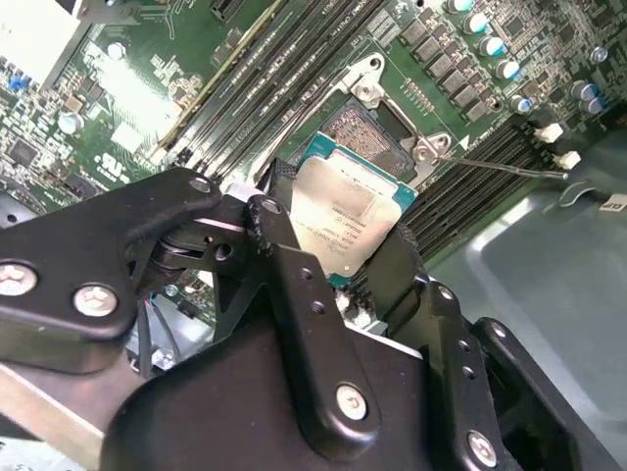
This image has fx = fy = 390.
the surface at (232, 264) observed depth	11.0 centimeters.
est. distance the cpu @ (348, 211) to the socket @ (370, 133)	7.4 centimeters.
depth of the surface at (300, 93)	19.7 centimeters.
measured distance the surface at (300, 93) to the surface at (261, 50)	2.7 centimeters.
depth to the socket @ (370, 133)	20.6 centimeters.
nearer item, the surface at (261, 50) vs the cpu @ (348, 211)	The cpu @ (348, 211).
how much farther the surface at (590, 417) is than the surface at (409, 334)	2.7 centimeters.
